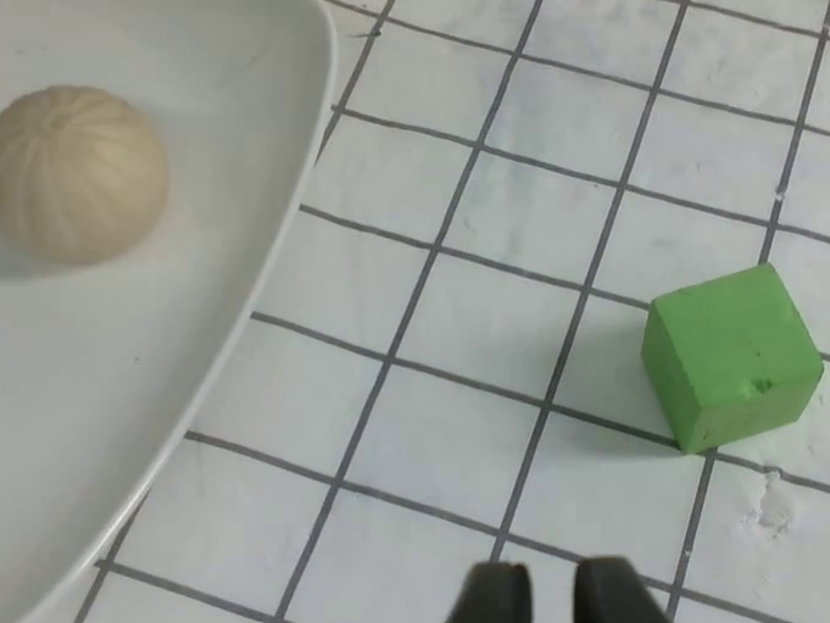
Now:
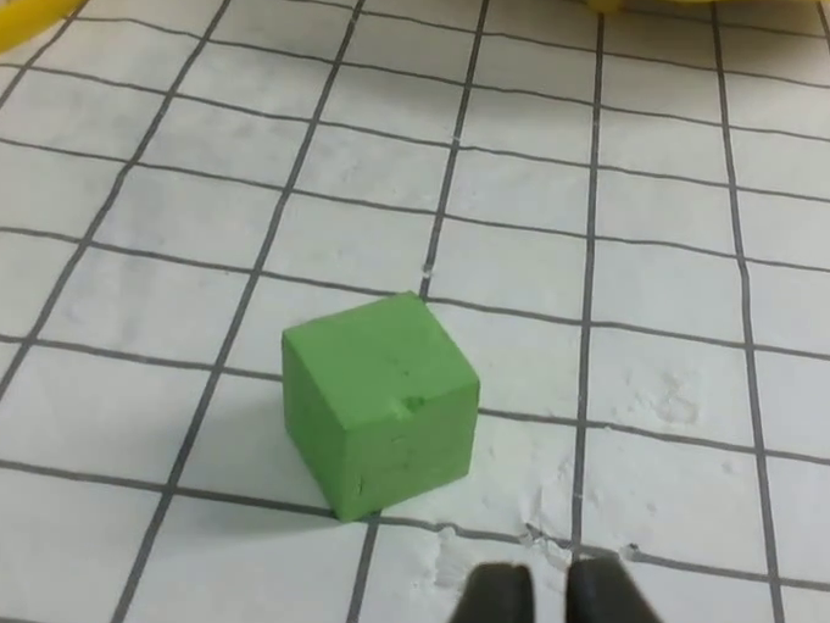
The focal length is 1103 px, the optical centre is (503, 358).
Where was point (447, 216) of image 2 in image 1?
[807, 127]
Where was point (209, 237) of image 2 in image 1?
[581, 144]
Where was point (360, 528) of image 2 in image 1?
[698, 461]
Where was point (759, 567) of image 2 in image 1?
out of view
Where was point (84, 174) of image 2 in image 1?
[476, 68]
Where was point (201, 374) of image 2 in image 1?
[573, 294]
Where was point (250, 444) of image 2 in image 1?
[611, 369]
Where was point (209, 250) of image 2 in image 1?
[581, 159]
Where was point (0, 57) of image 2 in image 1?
out of view
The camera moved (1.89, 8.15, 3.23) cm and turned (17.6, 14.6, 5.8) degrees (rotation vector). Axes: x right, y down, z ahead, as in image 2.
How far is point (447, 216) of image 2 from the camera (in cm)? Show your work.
Match in image 1: (807, 127)
Lens distortion: small
Corrected for the turn = (807, 127) rotated by (-17.6, -14.6, -5.8) degrees = (508, 459)
Disparity in y = 459 - 216 = 243 px
Pixels from centre = 459 - 358 = 101 px
Depth = (focal length × move down - pixels from centre × move ahead) / disparity = (1103 × 8.15 - 101 × 3.23) / 243 = (8989.45 - 326.23) / 243 = 8663.22 / 243 = 35.7 cm
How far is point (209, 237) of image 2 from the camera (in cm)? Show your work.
Match in image 1: (581, 144)
Lens distortion: small
Corrected for the turn = (581, 144) rotated by (-17.6, -14.6, -5.8) degrees = (292, 494)
Disparity in y = 494 - 237 = 257 px
Pixels from centre = 494 - 358 = 136 px
Depth = (focal length × move down - pixels from centre × move ahead) / disparity = (1103 × 8.15 - 136 × 3.23) / 257 = (8989.45 - 439.28) / 257 = 8550.17 / 257 = 33.3 cm
